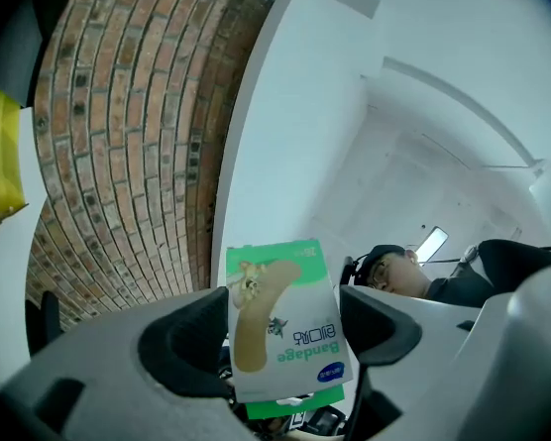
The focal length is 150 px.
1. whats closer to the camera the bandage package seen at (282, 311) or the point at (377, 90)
the bandage package seen at (282, 311)
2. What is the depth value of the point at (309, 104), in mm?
678 millimeters
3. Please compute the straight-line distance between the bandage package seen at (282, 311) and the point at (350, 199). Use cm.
216 centimeters
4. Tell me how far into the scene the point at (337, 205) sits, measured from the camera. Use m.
2.08 meters
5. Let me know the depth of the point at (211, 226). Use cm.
92 centimeters
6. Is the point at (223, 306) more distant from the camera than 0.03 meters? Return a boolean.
true
